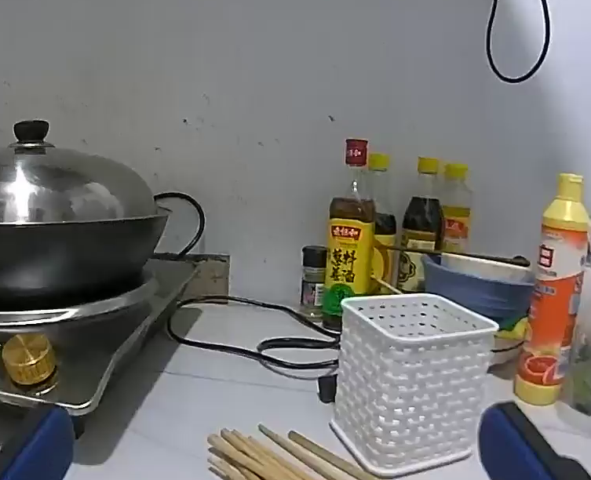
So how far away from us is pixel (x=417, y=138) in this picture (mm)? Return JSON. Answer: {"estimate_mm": 754}
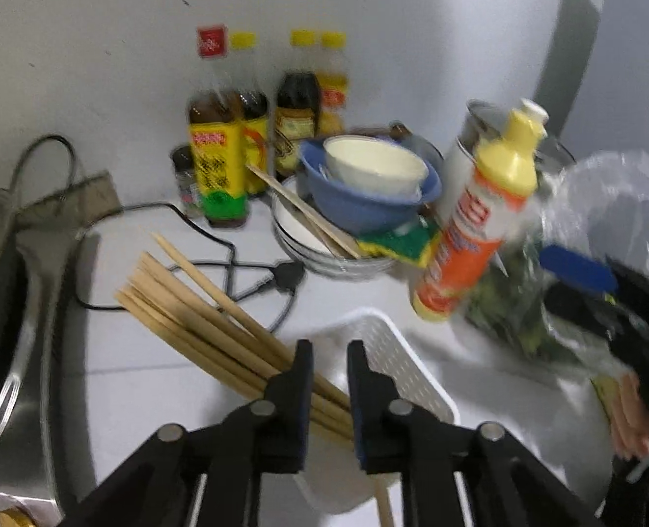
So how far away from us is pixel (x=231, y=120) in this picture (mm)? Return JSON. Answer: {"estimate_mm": 293}
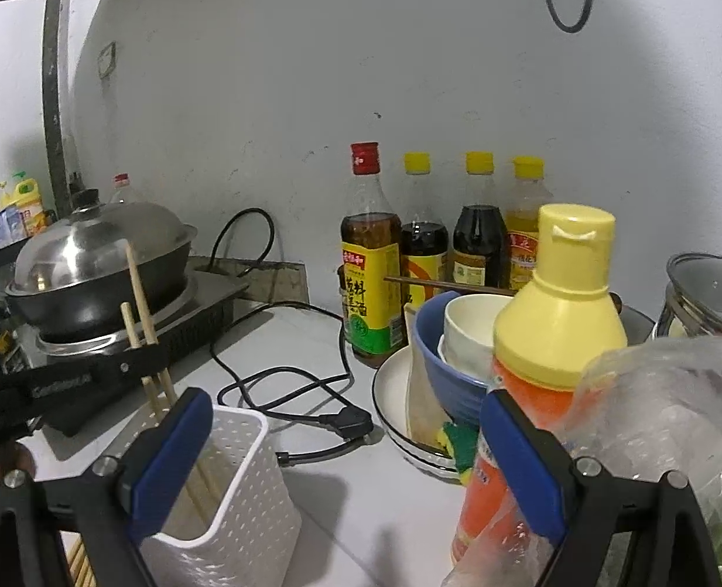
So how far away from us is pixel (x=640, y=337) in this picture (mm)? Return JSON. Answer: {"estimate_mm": 307}
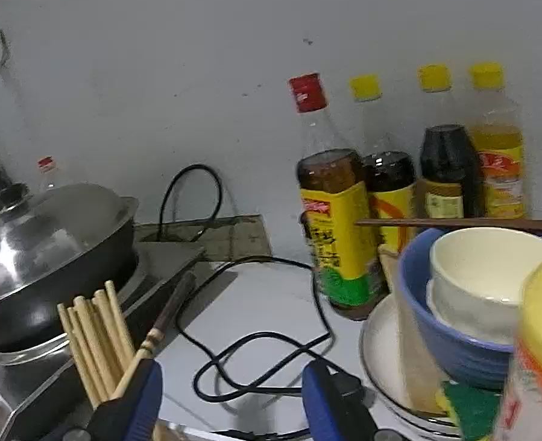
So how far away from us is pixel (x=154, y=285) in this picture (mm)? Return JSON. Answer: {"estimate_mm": 450}
